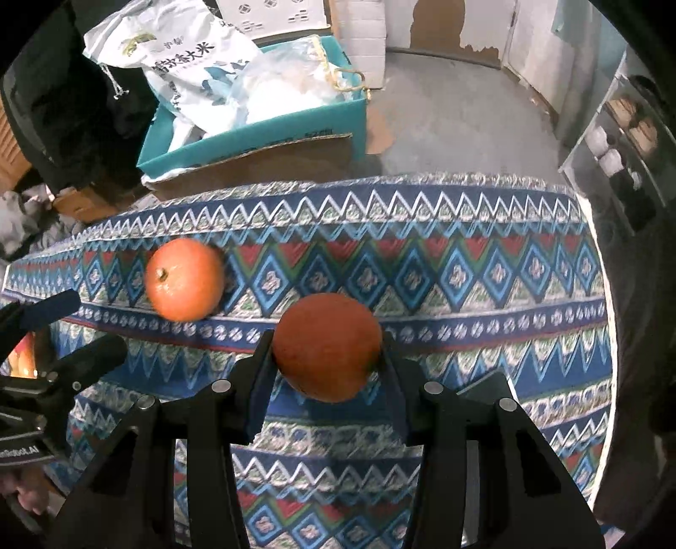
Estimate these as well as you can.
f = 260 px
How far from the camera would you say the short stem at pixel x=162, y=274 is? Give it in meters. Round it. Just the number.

0.15

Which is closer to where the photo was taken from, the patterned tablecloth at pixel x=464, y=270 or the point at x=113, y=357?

point at x=113, y=357

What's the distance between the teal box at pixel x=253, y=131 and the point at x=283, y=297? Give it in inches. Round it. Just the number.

9

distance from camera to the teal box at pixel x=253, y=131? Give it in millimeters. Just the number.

293

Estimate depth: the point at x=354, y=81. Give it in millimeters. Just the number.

286

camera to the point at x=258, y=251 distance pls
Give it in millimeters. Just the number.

198

